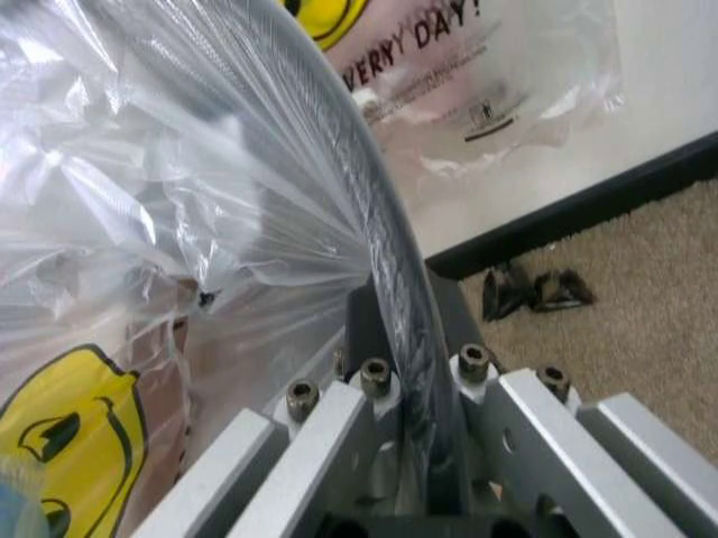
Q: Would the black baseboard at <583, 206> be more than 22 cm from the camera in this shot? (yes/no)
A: yes
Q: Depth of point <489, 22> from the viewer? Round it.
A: 25 cm
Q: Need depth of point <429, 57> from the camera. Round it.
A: 27 cm
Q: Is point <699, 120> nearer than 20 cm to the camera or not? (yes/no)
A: no
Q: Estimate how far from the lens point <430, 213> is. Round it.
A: 46 cm
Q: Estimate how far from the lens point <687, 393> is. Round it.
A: 34 cm
